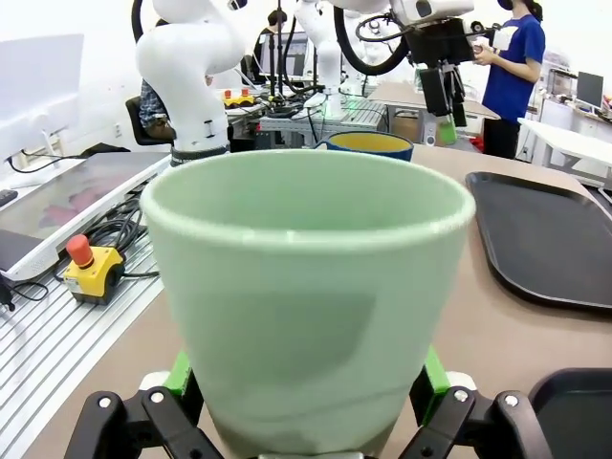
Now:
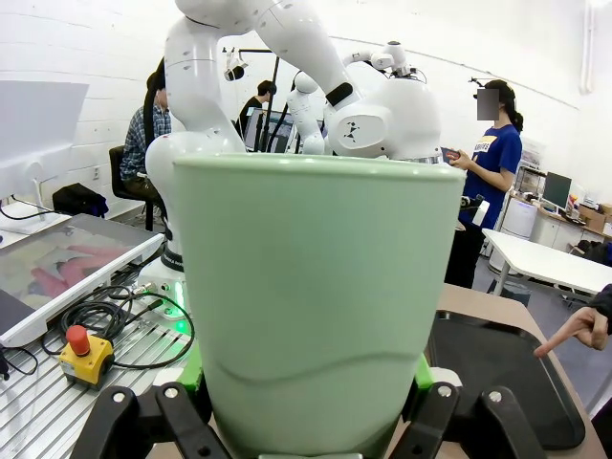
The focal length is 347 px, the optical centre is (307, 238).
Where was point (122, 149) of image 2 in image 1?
[139, 98]
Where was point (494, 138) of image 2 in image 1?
[515, 28]
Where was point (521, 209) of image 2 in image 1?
[556, 110]
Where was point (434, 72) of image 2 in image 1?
out of view
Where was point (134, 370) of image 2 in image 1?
[146, 278]
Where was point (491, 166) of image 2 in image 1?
[516, 57]
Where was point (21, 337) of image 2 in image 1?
[29, 267]
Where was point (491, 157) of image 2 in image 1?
[515, 47]
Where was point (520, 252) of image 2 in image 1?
[562, 138]
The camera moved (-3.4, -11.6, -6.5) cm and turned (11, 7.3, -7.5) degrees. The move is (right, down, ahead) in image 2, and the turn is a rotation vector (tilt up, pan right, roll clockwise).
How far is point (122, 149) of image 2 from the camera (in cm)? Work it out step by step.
Match in image 1: (139, 98)
Lens distortion: too large to triangulate
Depth by eye: about 225.5 cm
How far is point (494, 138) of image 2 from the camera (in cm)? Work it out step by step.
Match in image 1: (515, 28)
Lens distortion: too large to triangulate
Depth by eye: about 174.4 cm
